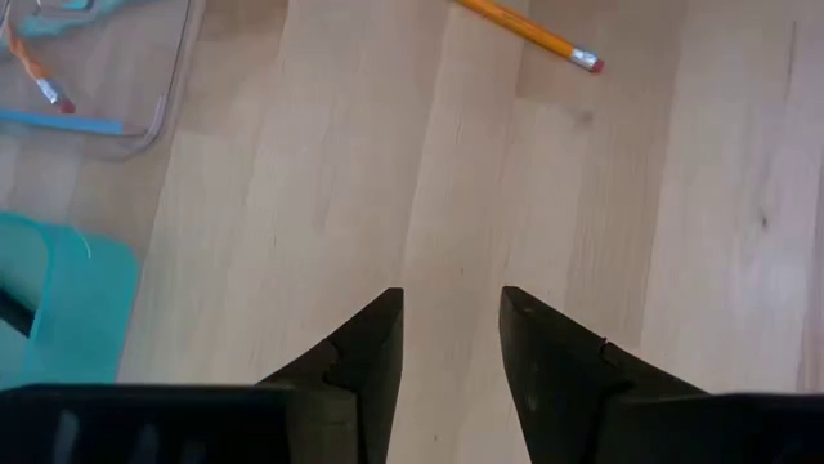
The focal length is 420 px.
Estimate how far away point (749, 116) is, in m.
0.246
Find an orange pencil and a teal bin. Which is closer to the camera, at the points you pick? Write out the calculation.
Orange pencil: pixel (538, 38), depth ≈ 24.3 cm
Teal bin: pixel (70, 271), depth ≈ 17.5 cm
Comparison: 17.5 < 24.3
Closer: teal bin
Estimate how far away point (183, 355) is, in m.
0.223
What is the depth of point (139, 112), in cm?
23.3
